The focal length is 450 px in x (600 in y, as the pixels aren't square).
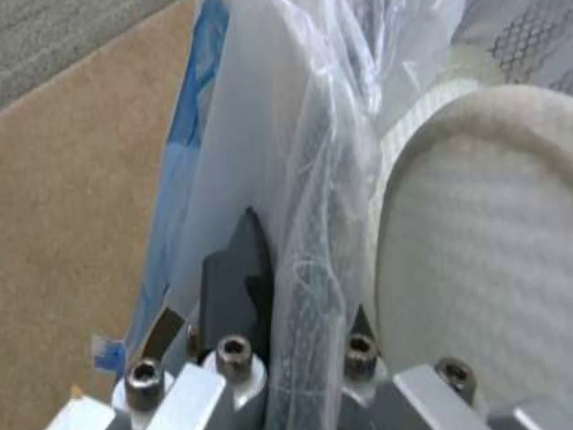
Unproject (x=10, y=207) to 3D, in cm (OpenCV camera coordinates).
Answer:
(-34.8, -0.9, 52.6)

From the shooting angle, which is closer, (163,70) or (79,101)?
(79,101)

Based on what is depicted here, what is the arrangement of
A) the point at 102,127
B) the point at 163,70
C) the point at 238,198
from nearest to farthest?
the point at 238,198
the point at 102,127
the point at 163,70

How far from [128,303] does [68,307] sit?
0.07 m

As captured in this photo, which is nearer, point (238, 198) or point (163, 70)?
point (238, 198)

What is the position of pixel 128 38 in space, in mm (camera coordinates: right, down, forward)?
(-274, -230, 761)

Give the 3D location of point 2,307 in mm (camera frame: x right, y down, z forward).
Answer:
(-325, 79, 471)

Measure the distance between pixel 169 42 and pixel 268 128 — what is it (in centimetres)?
75.3

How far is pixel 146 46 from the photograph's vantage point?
77.6 centimetres

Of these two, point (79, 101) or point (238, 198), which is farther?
point (79, 101)

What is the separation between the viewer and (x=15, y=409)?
435 mm

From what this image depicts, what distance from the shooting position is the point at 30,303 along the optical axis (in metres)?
0.49

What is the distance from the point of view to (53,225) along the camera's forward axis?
1.789 ft

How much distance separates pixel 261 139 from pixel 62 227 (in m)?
0.51

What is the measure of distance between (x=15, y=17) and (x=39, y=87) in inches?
4.49

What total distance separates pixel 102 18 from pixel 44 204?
0.32m

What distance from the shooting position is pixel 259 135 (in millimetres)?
123

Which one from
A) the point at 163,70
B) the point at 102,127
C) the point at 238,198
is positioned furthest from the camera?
the point at 163,70

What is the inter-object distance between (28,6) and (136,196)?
311 mm

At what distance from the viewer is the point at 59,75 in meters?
0.66

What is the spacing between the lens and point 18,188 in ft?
1.78

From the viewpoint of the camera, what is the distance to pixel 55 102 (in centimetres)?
62.8

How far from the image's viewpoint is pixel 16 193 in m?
0.54
